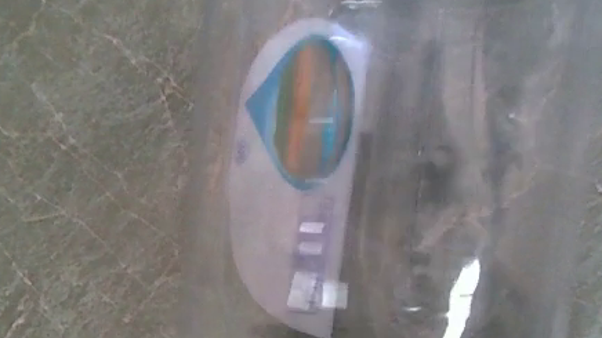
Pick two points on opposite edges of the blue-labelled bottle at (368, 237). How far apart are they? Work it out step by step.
Physical size ≈ 8.0 cm
Edges: (185, 219), (574, 258)
Size in pixels = √((574 - 185)² + (258 - 219)²) = 391 px
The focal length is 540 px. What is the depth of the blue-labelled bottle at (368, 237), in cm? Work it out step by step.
Depth = focal length × physical size / size in pixels = 540 × 8.0 / 391 = 11.0 cm
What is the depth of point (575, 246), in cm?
10.6
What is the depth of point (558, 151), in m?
0.104
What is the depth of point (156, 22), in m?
0.110
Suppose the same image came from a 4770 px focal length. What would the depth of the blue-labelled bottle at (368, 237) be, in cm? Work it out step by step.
Depth = focal length × physical size / size in pixels = 4770 × 8.0 / 391 = 97.6 cm
